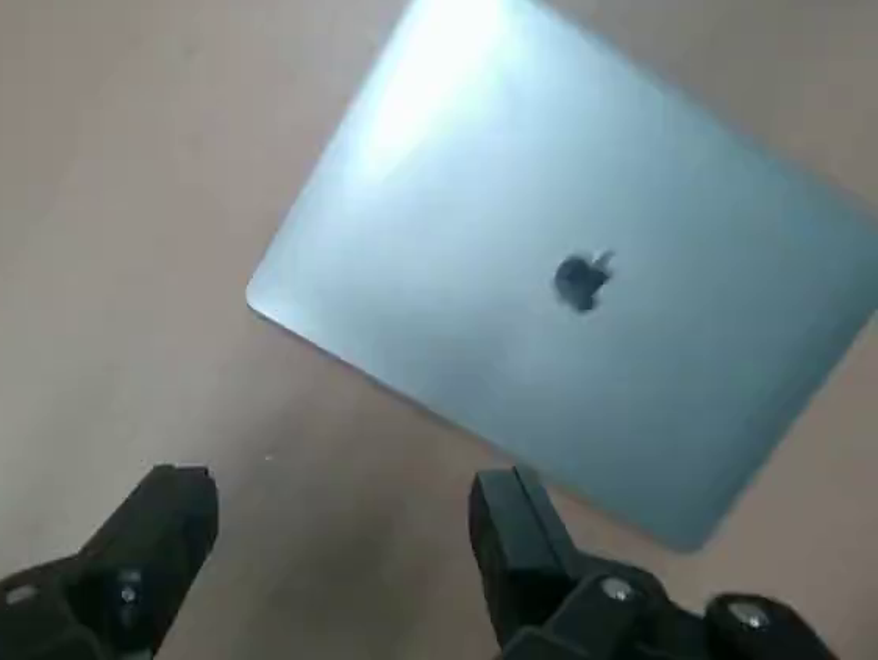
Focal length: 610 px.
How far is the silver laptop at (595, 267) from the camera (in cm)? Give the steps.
Actual size ~ 30.3 cm
Endpoints: (344, 122), (811, 393)
Apparent size = sqrt((811 - 344)**2 + (393 - 122)**2) = 540 px
Depth = focal length * actual size / apparent size = 610 * 30.3 / 540 = 34.2 cm
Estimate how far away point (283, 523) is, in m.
0.357
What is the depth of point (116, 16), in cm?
31.4
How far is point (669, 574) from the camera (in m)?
0.361
